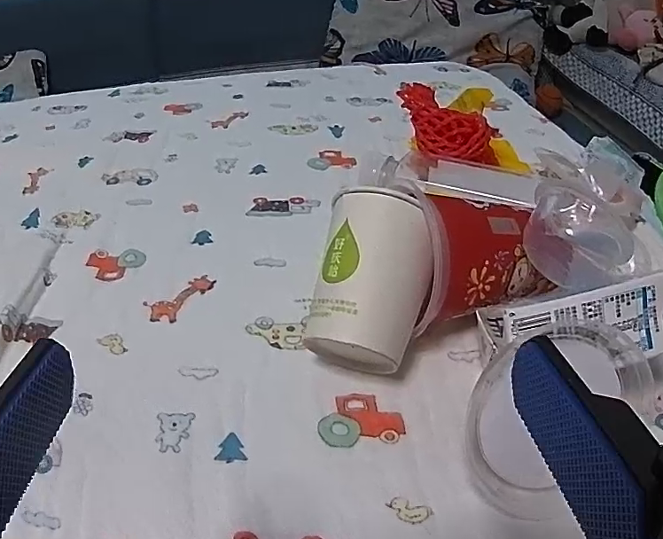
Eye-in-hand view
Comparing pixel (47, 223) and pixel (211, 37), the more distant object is pixel (211, 37).
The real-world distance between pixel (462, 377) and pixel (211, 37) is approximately 126 cm.
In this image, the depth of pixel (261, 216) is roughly 43 cm.
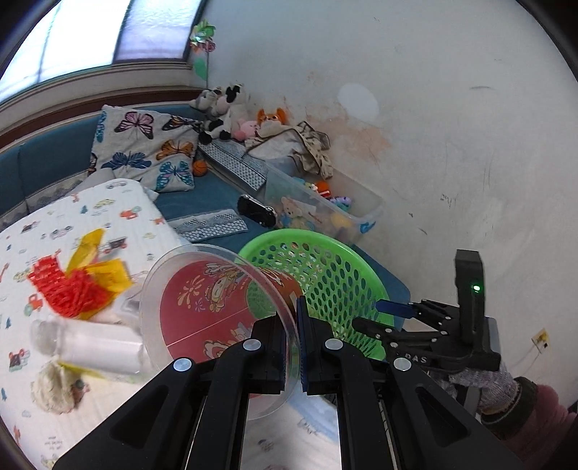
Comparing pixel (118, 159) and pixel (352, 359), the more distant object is pixel (118, 159).
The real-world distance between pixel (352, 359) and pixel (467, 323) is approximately 16 cm.
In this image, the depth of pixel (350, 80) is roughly 73 cm.
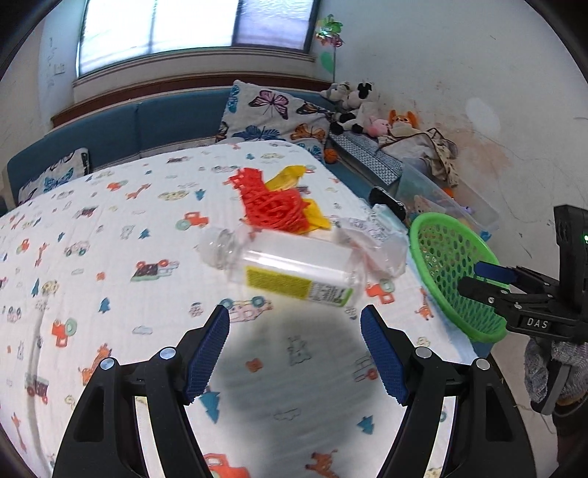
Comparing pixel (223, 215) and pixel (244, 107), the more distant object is pixel (244, 107).
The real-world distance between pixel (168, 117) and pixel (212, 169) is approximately 86 cm.
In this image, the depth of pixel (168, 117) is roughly 87 cm.
